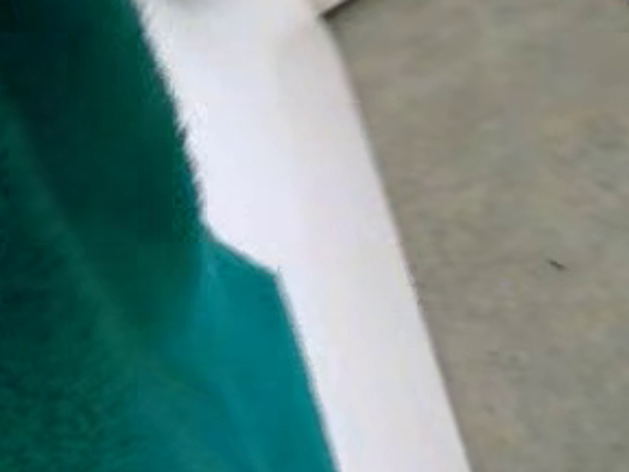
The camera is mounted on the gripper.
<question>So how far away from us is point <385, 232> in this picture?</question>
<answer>25 inches</answer>
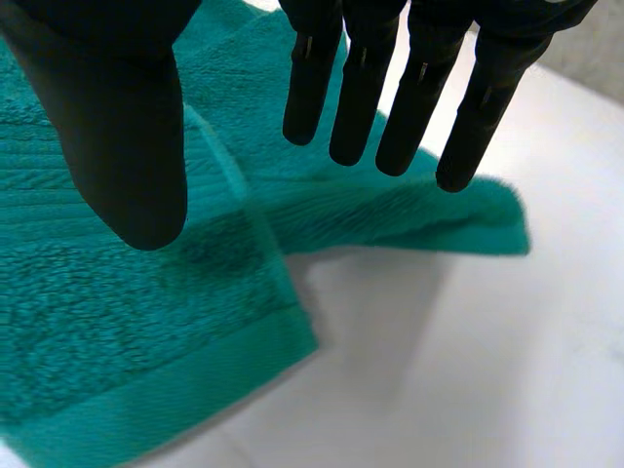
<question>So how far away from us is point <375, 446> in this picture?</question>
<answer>6 inches</answer>
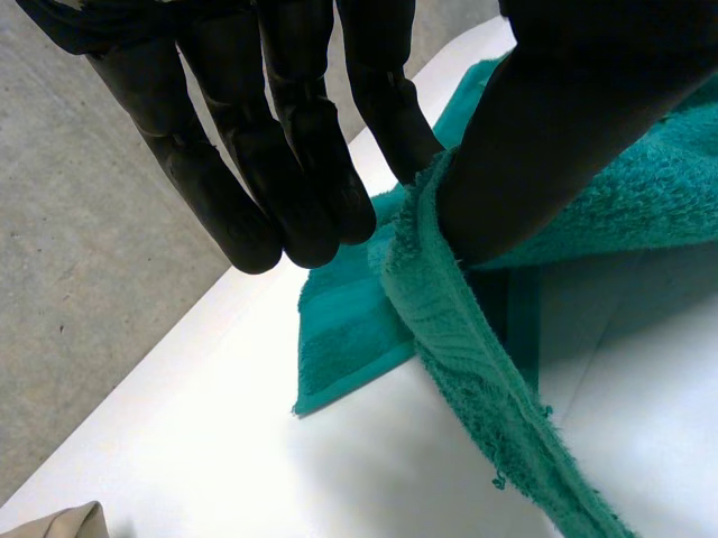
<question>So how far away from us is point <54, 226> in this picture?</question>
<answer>21 inches</answer>
